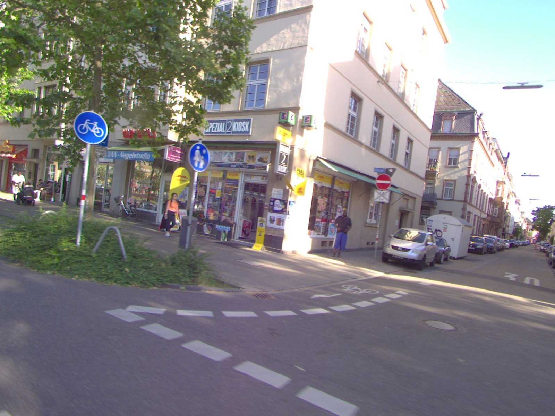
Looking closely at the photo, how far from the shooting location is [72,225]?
25.4ft

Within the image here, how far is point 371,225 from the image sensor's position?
18254 millimetres

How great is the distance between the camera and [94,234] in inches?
289

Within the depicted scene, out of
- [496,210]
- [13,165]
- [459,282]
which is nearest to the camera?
[459,282]

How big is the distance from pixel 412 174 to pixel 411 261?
1083 cm

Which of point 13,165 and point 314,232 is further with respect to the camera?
point 13,165

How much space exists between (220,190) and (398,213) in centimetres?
1247

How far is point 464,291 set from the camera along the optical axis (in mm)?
9252

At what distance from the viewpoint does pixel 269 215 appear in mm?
12407

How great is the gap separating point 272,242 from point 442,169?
3546 centimetres

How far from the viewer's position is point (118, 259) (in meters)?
6.65

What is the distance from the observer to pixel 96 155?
9.26 metres

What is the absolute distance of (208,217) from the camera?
14.5m

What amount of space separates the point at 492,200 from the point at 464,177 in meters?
23.3

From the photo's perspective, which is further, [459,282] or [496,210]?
[496,210]

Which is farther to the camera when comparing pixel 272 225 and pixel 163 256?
pixel 272 225

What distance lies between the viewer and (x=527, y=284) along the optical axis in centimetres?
1310

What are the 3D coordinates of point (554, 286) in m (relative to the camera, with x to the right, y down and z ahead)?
(11.21, 3.06, 13.55)

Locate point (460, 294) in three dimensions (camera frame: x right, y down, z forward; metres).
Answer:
(4.70, 2.14, 8.61)

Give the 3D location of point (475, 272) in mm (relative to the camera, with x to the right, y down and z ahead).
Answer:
(8708, 2725, 14834)

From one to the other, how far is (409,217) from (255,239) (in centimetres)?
1328

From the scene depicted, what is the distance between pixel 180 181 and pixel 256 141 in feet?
12.7

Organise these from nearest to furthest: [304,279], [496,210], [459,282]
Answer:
[304,279] → [459,282] → [496,210]
